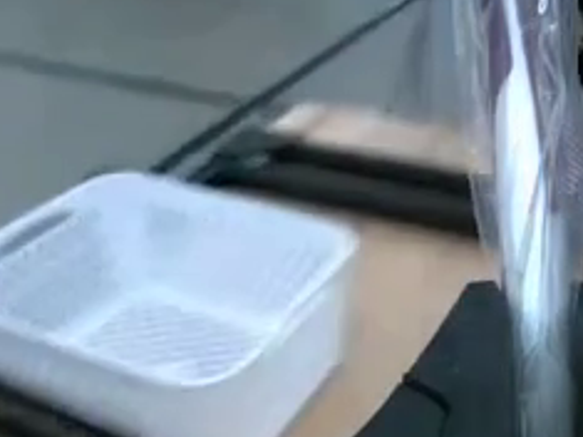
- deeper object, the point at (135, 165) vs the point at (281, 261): The point at (135, 165).
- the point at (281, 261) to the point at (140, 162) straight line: 2.17 meters.
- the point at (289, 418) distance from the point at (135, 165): 2.22 meters.
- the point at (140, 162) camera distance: 2.63 meters.
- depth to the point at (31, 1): 4.09 meters.
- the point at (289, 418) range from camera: 0.46 meters.
